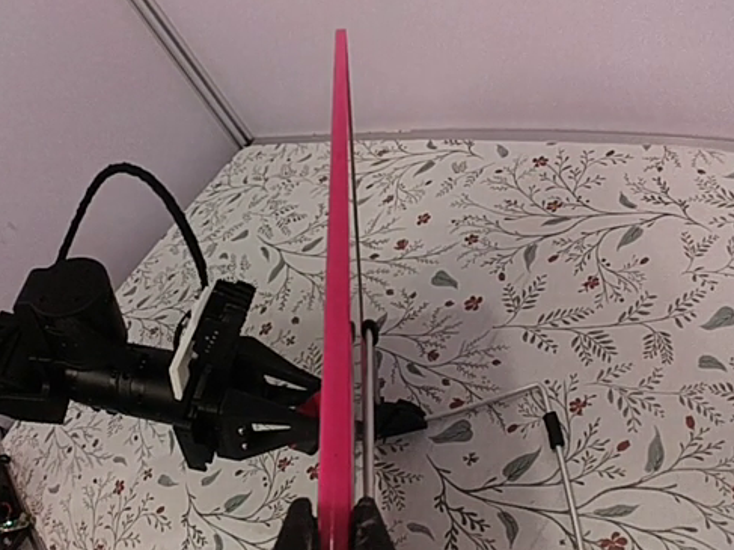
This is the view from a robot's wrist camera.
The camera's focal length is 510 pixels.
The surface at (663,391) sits 0.319 m from the camera.
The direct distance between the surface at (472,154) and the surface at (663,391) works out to 0.370 m.
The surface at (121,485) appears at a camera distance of 0.492 m.
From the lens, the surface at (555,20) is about 0.453 m away.
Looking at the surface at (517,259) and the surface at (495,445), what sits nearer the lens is the surface at (495,445).
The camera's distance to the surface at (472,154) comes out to 0.598 m.
